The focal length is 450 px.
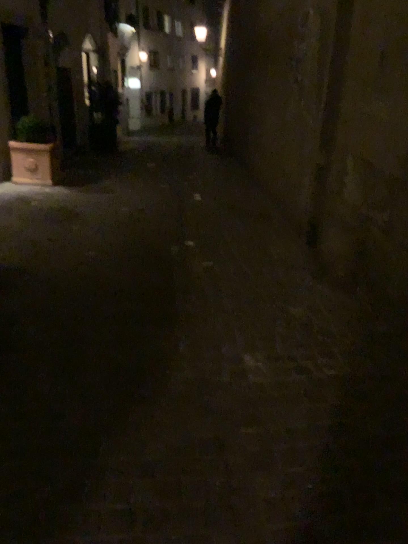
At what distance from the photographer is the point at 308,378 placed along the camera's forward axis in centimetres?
228

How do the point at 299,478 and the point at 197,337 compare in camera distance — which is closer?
the point at 299,478

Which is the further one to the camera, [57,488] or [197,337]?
[197,337]

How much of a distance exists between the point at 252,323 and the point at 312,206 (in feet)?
5.27

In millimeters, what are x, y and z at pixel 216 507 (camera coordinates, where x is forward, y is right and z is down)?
(1573, 47, 838)

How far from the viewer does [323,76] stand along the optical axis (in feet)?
12.6

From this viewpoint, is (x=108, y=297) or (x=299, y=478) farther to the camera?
(x=108, y=297)

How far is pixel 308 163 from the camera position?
160 inches

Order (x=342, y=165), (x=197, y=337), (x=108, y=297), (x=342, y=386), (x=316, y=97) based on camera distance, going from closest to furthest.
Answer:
1. (x=342, y=386)
2. (x=197, y=337)
3. (x=108, y=297)
4. (x=342, y=165)
5. (x=316, y=97)

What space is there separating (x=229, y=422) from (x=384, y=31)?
2537mm

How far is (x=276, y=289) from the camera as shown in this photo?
3.25m

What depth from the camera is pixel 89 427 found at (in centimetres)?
188

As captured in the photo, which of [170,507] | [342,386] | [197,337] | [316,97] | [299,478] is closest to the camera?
[170,507]

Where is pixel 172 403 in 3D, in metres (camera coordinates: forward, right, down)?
(2.06, -0.14, 0.63)

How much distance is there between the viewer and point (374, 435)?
1.89m

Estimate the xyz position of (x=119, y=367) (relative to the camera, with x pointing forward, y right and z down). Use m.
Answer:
(2.30, -0.43, 0.51)

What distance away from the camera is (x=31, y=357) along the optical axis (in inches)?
91.4

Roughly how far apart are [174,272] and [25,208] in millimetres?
2315

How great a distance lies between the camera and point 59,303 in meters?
2.90

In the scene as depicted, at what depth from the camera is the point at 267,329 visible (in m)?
2.73

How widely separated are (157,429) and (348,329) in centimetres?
138

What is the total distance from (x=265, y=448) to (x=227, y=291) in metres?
1.49

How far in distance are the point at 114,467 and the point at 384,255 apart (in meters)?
2.09
